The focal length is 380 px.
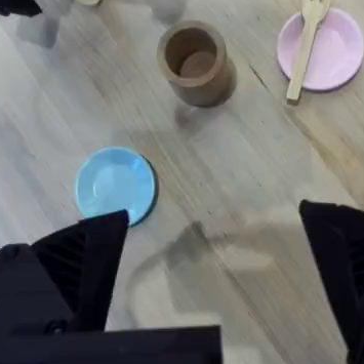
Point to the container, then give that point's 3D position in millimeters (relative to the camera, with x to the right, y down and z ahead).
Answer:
[194,60], at (12, -117, 362)

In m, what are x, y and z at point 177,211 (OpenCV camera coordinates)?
(-0.004, 0.028, 0.360)

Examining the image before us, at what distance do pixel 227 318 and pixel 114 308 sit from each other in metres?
0.11

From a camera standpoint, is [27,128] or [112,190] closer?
[112,190]

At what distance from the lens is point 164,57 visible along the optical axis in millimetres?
315

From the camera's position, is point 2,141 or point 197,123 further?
point 2,141

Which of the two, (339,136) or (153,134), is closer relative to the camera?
(339,136)

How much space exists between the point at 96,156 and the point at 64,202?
5.7 centimetres

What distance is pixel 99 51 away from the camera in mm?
388

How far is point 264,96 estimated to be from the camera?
352mm

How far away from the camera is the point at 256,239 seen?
34.4 centimetres

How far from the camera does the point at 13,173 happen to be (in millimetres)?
395

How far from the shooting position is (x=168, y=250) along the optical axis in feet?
1.18

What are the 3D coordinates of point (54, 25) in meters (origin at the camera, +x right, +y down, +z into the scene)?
(-0.132, -0.164, 0.400)

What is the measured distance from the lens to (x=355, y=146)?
33.3 cm

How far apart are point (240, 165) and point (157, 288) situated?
14.0 cm

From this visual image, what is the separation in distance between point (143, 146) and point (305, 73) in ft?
0.55

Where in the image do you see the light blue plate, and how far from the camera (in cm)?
[115, 183], 37.1 cm

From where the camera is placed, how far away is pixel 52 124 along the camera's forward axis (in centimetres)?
39.1
